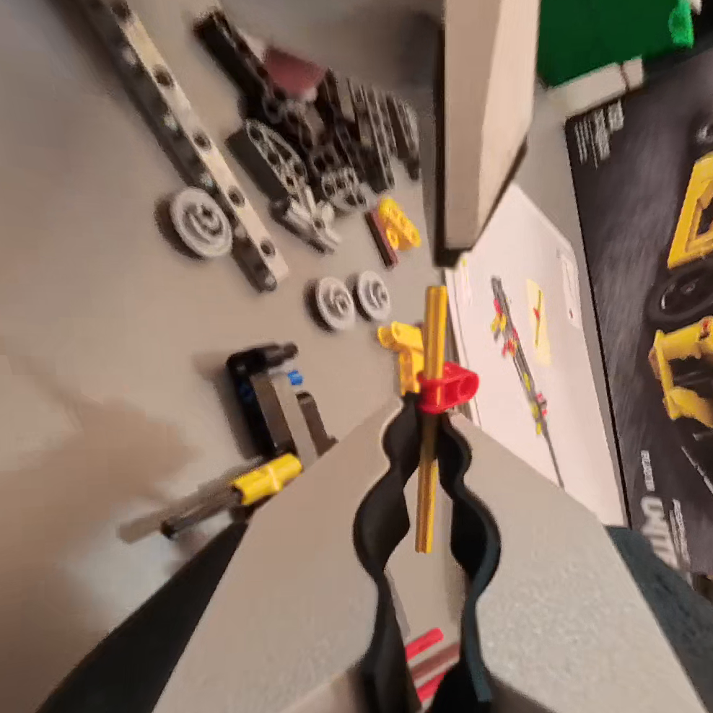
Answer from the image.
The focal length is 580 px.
Check if the surface at (523, 16) is closer to camera than the surface at (572, 140).
Yes.

which one closer to camera, the surface at (123, 183) or the surface at (115, 565)?
surface at (115, 565)

How far is the surface at (218, 307) from me, looking through this camera, in cm? A rough figure will do.
18

The surface at (517, 130) is how far from the camera, in cm? A rough figure will do.
11

What's the range from the camera to the surface at (369, 10), in cm? A rough figure will do.
14

